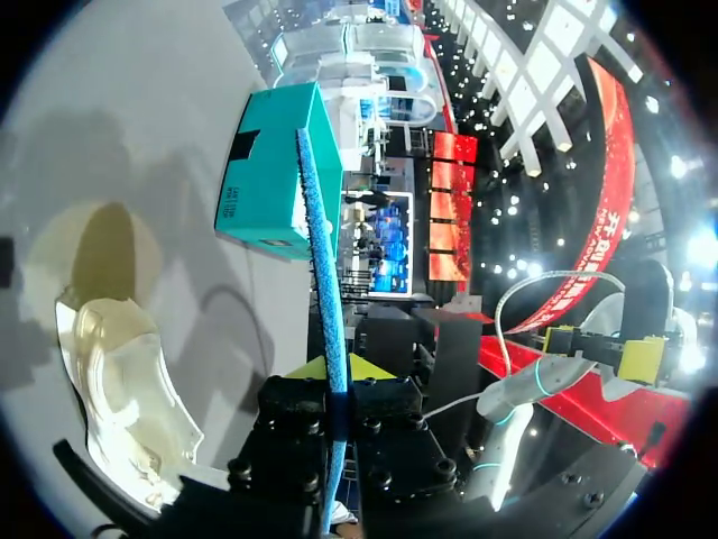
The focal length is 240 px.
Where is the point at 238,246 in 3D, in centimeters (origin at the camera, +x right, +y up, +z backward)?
(-21.4, 4.2, -41.2)

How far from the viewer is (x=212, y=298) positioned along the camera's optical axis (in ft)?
1.107

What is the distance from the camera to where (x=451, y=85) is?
493.3 cm

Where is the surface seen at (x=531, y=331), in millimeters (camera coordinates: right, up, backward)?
(3748, -1312, -3788)

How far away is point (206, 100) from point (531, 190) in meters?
5.682

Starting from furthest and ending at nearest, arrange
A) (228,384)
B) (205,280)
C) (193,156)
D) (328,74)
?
(328,74) > (228,384) > (205,280) > (193,156)

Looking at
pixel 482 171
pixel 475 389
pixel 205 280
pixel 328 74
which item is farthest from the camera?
pixel 482 171

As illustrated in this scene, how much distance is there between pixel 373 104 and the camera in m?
4.443

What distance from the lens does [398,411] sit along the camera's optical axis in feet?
0.203

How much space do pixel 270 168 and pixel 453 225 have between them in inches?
237.98

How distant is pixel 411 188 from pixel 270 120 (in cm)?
602.8

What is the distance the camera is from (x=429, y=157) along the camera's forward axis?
18.352 feet

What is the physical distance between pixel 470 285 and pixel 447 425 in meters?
4.241

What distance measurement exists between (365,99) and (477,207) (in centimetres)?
388.6

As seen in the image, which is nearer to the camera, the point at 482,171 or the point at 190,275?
the point at 190,275

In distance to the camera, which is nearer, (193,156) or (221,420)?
(193,156)

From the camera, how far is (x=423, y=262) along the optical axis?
577.6cm

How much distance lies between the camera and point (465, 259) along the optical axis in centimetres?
558.4

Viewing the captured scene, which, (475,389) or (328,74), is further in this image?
(328,74)

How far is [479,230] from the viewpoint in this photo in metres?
5.404

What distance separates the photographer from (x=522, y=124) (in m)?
3.220

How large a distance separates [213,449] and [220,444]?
0.92 inches

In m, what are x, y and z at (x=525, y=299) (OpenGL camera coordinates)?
(3.737, -0.651, -4.079)
